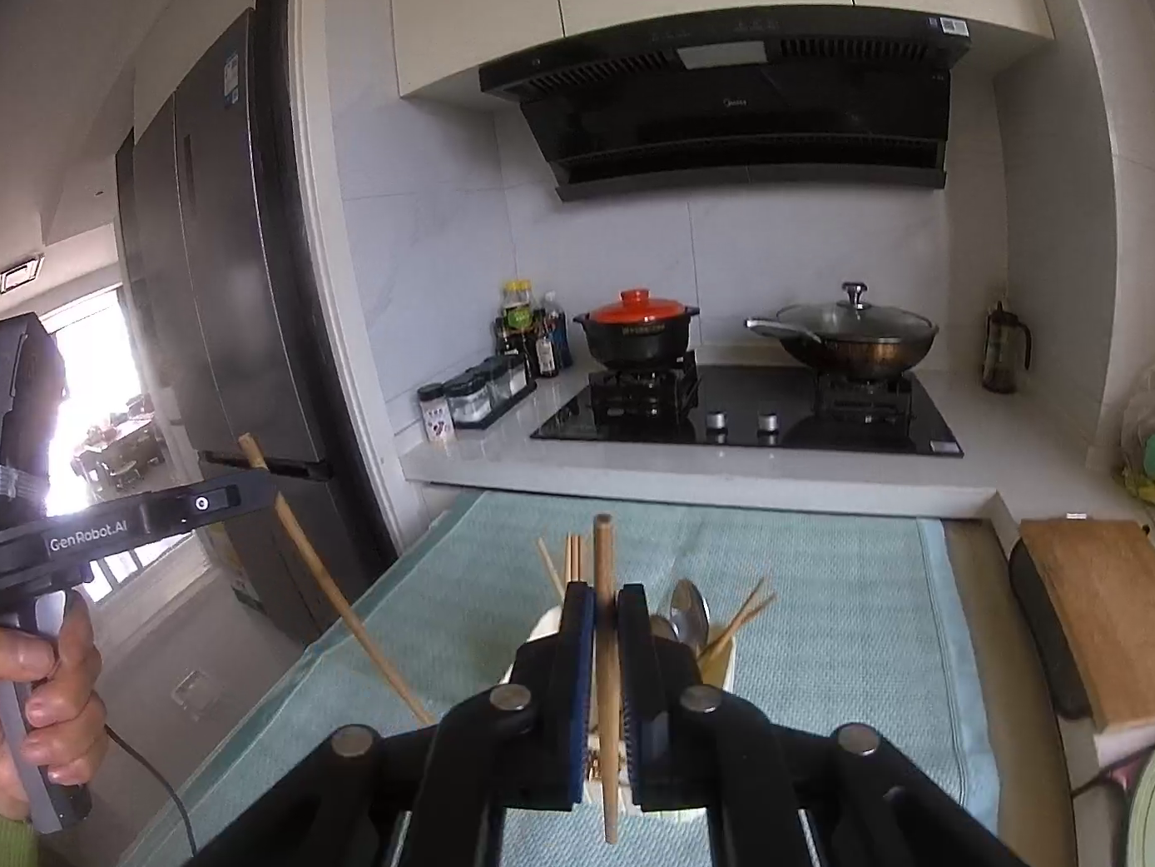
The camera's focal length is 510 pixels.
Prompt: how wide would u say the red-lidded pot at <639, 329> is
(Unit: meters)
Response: Around 0.203 meters, I'd say.

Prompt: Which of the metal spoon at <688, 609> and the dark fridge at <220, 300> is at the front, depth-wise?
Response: The metal spoon is the nearer one.

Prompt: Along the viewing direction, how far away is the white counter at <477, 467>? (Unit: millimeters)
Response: About 890 millimeters from the camera.

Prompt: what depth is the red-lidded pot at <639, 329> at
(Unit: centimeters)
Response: Somewhere near 92.8 centimeters.

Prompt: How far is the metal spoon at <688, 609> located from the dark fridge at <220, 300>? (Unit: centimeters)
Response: Roughly 120.5 centimeters.

